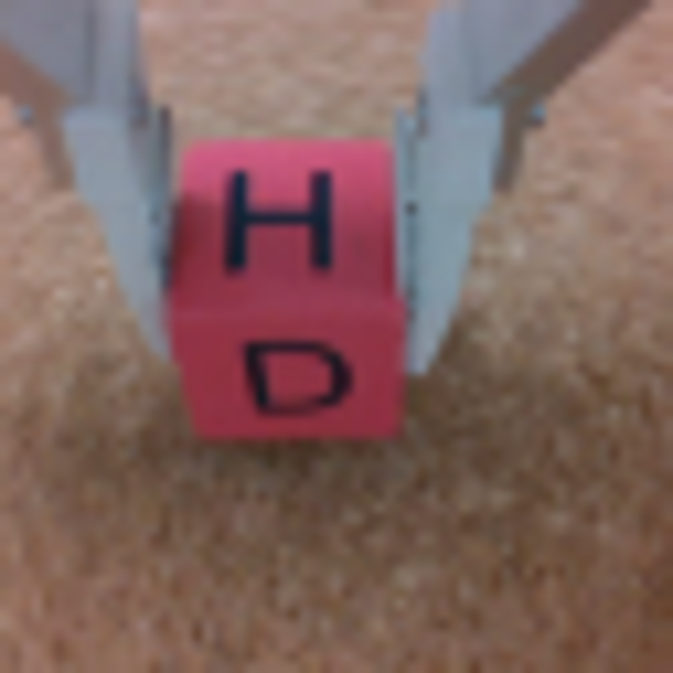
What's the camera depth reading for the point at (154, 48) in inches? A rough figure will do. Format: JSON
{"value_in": 11}
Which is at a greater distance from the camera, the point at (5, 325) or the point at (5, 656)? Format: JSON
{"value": "point at (5, 325)"}
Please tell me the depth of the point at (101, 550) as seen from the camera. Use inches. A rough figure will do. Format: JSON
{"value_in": 7}
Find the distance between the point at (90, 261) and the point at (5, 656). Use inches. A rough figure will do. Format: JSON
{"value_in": 3}
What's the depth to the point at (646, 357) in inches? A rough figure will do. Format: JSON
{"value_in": 8}
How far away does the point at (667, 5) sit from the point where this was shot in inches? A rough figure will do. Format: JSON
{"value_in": 11}
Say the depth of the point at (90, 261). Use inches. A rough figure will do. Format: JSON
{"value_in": 9}
